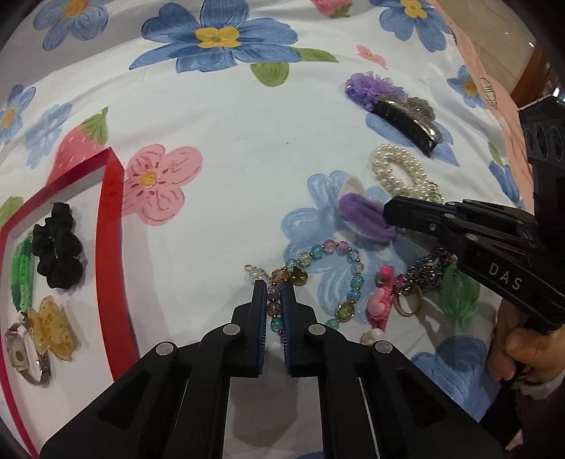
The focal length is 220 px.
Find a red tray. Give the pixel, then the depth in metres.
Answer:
[111,246], 0.109 metres

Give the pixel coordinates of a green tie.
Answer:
[459,293]

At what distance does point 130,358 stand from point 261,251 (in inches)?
4.02

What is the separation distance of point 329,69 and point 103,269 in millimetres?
353

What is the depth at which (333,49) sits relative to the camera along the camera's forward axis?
288mm

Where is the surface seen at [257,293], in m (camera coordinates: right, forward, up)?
(-0.007, 0.107, -0.031)

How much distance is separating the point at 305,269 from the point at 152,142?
0.547 ft

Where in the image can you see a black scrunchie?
(58, 246)

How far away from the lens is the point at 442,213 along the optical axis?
106 millimetres

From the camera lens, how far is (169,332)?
10.5 cm

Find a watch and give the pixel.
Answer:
(21, 357)

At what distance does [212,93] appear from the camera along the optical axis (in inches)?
7.39

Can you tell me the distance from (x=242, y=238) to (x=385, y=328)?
10.9cm

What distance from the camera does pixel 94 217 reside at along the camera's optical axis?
13.0cm

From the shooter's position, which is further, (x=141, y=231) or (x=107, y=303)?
(x=141, y=231)

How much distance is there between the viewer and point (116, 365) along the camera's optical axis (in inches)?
2.71

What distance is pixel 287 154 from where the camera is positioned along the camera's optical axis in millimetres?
165

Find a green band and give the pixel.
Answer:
(21, 275)

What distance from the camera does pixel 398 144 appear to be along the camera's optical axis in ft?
0.62

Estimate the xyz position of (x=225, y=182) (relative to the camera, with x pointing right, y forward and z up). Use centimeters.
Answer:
(-3.3, 15.0, 3.6)

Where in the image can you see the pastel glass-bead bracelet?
[348, 279]

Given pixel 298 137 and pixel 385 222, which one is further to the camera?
pixel 298 137

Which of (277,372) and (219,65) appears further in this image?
(219,65)
